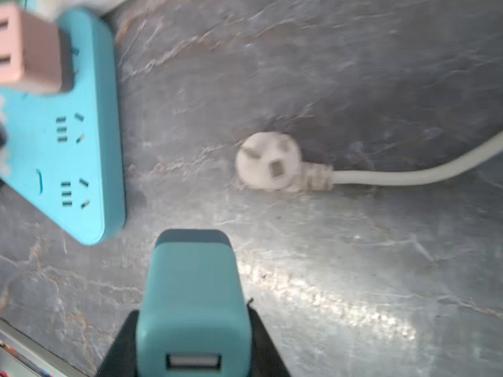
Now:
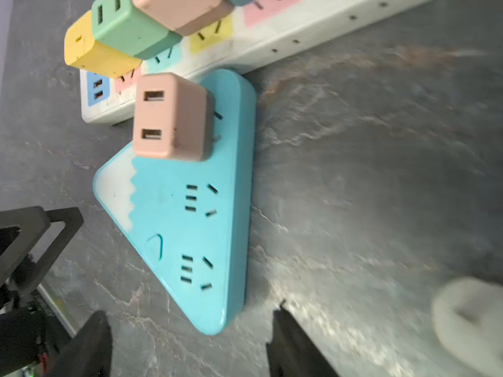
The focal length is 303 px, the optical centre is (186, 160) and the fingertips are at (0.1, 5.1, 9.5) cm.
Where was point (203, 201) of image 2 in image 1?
[72, 130]
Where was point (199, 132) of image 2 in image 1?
[55, 63]
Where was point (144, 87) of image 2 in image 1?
out of view
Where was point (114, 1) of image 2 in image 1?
out of view
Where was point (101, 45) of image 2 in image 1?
out of view
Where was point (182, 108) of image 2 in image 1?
[29, 35]
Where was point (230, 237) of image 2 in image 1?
[99, 154]
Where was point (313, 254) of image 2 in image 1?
[171, 157]
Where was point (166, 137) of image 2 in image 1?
[16, 60]
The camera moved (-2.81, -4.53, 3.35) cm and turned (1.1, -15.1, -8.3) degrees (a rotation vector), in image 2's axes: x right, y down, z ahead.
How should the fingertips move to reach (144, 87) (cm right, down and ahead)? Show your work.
Match in image 1: out of view, so can't triangulate
Estimated depth ≈ 15.6 cm
Right of the camera ≈ -2.1 cm
Down from the camera ≈ -3.5 cm
From the fingertips = (right, down, depth) − fingertips = (-2.1, -3.5, 15.6) − (0.1, 5.1, 9.5) = (-2.2, -8.6, 6.1) cm
If I closed now, would that point be between the fingertips? no
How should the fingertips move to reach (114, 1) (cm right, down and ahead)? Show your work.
Match in image 1: out of view, so can't triangulate
Estimated depth ≈ 17.9 cm
Right of the camera ≈ -4.2 cm
Down from the camera ≈ -8.7 cm
From the fingertips = (right, down, depth) − fingertips = (-4.2, -8.7, 17.9) − (0.1, 5.1, 9.5) = (-4.3, -13.8, 8.4) cm
If I closed now, would that point be between the fingertips? no
